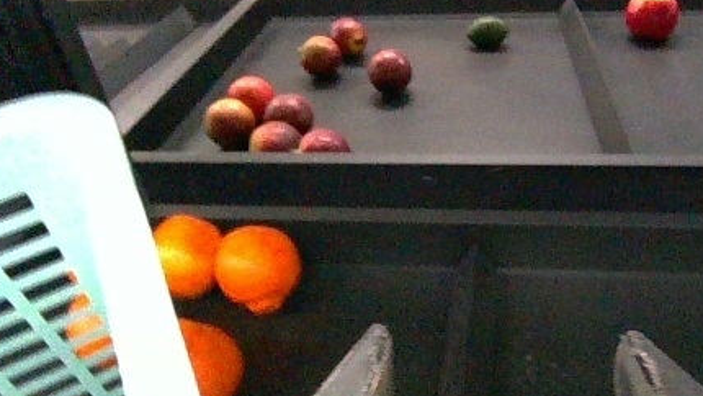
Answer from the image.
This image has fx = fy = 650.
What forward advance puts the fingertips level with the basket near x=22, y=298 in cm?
16.2 centimeters more.
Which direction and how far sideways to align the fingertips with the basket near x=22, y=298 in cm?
20.6 centimeters left, approximately.
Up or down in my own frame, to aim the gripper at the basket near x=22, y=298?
Move down.
